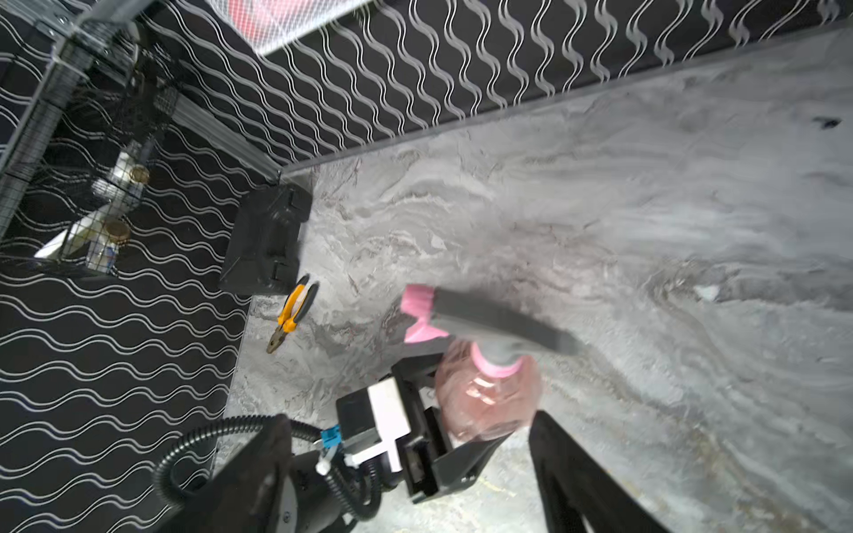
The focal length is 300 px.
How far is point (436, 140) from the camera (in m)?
0.604
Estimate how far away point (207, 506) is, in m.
0.062
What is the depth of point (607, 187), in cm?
43.6
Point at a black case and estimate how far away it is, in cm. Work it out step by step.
Pixel: (262, 256)
Edge pixels: (255, 294), (276, 187)
Size in pixels = sqrt((276 - 255)**2 + (294 - 187)**2) = 109 px
Physical size ~ 23.2 cm
Distance from the camera = focal length * physical size / size in pixels = 300 * 23.2 / 109 = 63.9 cm
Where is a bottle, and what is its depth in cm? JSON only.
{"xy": [487, 380], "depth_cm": 22.2}
